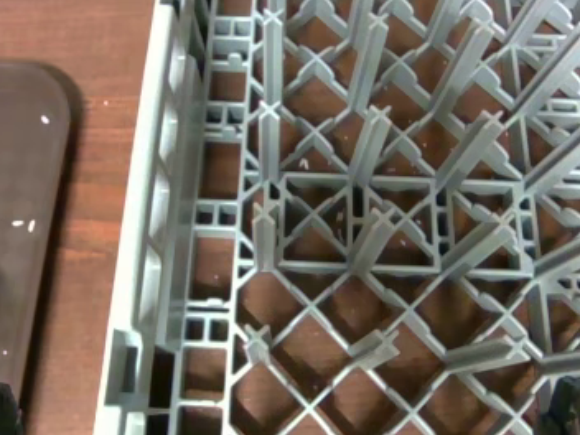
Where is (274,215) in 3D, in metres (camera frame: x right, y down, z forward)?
(-0.010, -0.001, 0.318)

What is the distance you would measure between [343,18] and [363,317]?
0.20 meters

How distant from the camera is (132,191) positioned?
228mm

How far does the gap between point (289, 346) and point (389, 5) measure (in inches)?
9.37

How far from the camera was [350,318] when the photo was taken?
1.017 feet

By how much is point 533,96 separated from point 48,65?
31.6cm

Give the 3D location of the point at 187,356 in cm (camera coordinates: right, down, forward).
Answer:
(-5.7, 7.7, 29.1)

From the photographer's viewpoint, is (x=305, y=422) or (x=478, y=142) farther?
(x=305, y=422)

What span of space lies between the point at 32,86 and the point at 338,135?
20.6 cm

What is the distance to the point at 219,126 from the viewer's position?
1.103 ft

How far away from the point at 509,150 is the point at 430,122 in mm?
52

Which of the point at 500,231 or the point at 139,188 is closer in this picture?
the point at 139,188

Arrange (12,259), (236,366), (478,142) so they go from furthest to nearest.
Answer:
(12,259), (236,366), (478,142)

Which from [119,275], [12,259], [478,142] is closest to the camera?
[119,275]

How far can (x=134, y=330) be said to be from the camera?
0.703 ft

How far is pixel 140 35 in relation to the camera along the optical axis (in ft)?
1.23

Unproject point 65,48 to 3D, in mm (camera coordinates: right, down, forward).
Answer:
(-157, -118, 370)

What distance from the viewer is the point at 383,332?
302mm

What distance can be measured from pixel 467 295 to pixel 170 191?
0.581 feet

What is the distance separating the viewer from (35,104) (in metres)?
0.35

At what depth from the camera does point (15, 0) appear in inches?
15.08

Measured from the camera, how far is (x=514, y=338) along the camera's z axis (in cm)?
29.5

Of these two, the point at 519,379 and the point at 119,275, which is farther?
the point at 519,379
